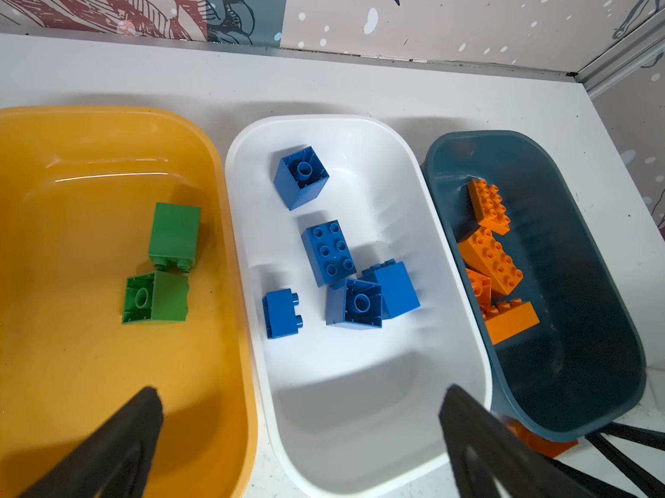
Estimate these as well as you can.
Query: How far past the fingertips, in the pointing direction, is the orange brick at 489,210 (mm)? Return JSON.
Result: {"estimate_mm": 216}
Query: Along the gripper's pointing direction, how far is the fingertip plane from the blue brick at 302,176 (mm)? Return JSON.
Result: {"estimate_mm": 180}
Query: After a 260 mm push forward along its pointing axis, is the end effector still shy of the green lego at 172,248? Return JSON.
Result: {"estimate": false}
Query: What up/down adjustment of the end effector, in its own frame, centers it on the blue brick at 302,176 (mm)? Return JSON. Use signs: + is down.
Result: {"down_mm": -16}
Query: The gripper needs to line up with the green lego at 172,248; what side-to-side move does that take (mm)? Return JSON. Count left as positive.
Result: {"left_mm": 89}
